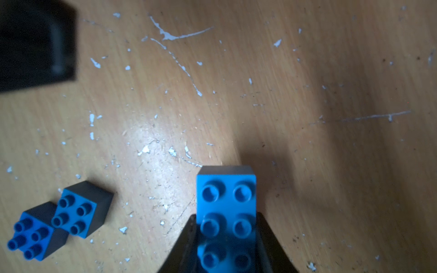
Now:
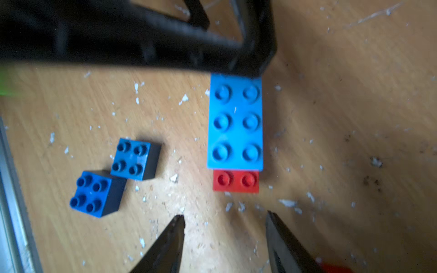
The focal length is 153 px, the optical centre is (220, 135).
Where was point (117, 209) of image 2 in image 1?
[64, 244]
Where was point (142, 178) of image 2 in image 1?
[86, 234]
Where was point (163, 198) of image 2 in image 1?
[110, 245]
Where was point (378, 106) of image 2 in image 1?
[335, 217]
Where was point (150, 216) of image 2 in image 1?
[96, 257]
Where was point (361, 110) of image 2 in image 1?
[317, 216]
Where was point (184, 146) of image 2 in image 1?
[137, 201]
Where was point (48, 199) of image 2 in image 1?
out of view
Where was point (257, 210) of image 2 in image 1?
out of view
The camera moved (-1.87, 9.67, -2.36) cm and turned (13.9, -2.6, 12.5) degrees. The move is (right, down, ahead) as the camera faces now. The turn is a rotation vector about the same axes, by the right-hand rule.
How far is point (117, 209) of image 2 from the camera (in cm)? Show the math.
Match in image 1: (64, 244)
Lens distortion: small, but non-square pixels can throw off triangulation
Estimated depth: about 14.9 cm
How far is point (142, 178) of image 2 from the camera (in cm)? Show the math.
Match in image 1: (86, 234)
Lens distortion: small, but non-square pixels can throw off triangulation
Estimated depth: about 13.2 cm
